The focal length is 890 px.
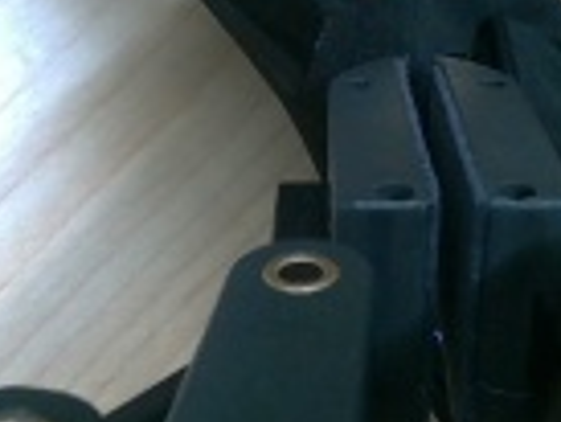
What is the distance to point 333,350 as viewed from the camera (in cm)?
6.8

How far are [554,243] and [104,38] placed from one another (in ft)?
0.329

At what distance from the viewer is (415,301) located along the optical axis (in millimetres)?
86

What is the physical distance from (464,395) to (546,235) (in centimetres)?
1.8

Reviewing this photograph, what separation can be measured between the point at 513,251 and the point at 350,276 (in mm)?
17

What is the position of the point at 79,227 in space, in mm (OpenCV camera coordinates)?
(-32, 2, 147)

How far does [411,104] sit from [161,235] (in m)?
0.062

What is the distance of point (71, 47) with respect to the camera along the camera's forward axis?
156 millimetres

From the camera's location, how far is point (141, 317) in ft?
0.473

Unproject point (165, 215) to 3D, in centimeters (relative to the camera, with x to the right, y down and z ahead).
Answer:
(-1.9, 0.0, 15.0)

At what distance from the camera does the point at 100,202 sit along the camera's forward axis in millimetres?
149

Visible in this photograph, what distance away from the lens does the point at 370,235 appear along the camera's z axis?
0.276 feet

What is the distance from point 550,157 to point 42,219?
88 millimetres

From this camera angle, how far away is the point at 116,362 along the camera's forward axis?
5.57 inches

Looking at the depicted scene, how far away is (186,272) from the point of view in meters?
0.148

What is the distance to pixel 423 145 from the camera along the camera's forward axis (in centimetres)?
9.3

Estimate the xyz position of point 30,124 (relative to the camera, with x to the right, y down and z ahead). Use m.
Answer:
(-0.041, -0.015, 0.151)
